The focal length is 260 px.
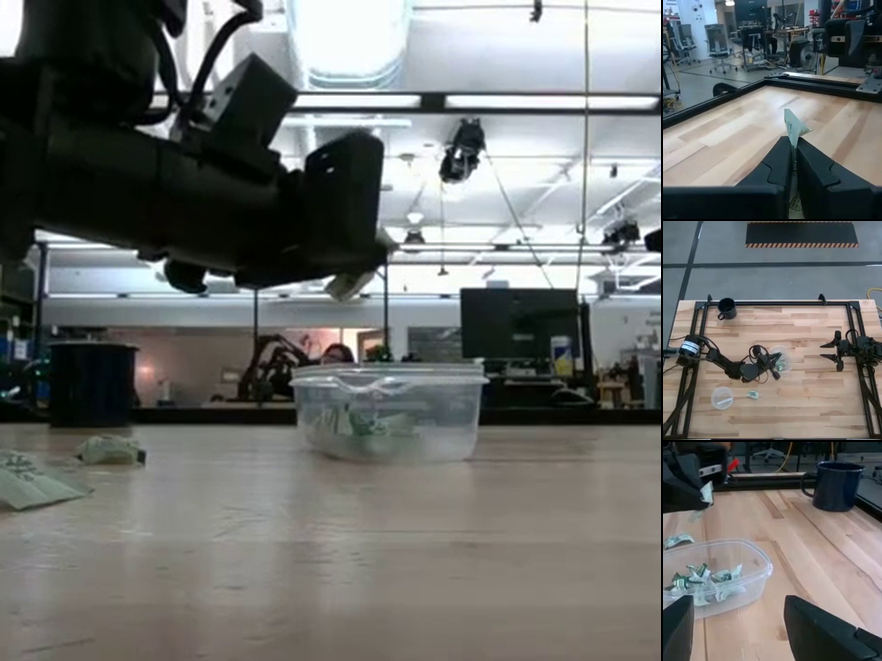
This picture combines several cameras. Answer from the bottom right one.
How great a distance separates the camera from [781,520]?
1.820 feet

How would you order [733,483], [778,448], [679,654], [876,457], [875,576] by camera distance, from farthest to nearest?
[876,457] > [778,448] > [733,483] > [875,576] > [679,654]

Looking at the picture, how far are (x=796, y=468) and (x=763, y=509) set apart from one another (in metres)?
3.209

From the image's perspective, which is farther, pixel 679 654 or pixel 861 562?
pixel 861 562

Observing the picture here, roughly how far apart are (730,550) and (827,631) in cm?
31.0

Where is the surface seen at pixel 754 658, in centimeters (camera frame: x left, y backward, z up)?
(1.7, -25.3, -10.3)

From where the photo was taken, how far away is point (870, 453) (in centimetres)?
460.8

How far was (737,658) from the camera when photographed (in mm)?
249

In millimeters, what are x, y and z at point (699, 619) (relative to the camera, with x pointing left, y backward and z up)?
(82, -287, -76)

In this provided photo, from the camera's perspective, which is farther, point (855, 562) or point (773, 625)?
point (855, 562)

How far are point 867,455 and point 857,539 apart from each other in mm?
4536

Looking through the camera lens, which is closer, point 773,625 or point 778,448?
point 773,625

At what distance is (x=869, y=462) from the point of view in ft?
13.937

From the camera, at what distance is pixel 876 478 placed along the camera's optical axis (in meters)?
3.827

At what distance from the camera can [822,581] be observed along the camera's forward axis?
14.84 inches

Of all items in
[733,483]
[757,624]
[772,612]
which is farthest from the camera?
[733,483]

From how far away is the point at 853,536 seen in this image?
0.511m

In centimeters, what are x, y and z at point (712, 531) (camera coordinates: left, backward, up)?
(11.2, -49.0, 3.9)

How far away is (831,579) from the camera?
1.263ft

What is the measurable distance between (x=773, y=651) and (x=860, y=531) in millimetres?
344

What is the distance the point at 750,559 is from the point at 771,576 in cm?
4.0

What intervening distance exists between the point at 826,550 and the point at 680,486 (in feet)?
0.924

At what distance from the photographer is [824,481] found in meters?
0.604
